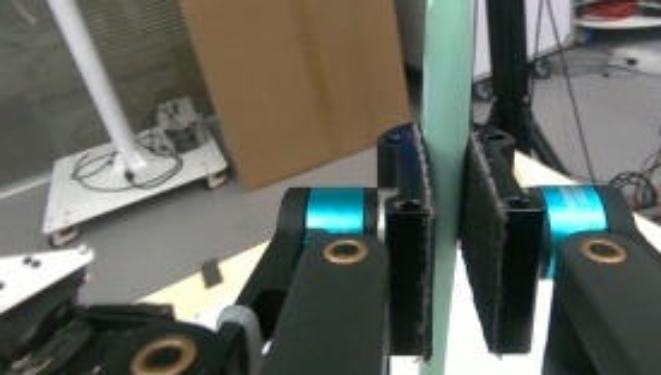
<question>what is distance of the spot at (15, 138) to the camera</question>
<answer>7.7 feet</answer>
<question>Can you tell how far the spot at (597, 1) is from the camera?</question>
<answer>8.7 feet</answer>
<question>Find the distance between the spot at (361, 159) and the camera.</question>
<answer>7.1 feet</answer>
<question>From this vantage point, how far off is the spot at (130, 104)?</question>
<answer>7.9 feet</answer>
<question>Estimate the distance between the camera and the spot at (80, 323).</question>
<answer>1.2 feet</answer>
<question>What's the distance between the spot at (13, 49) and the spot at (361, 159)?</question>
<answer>4.8 feet</answer>
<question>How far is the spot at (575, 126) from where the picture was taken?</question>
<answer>6.8 feet</answer>
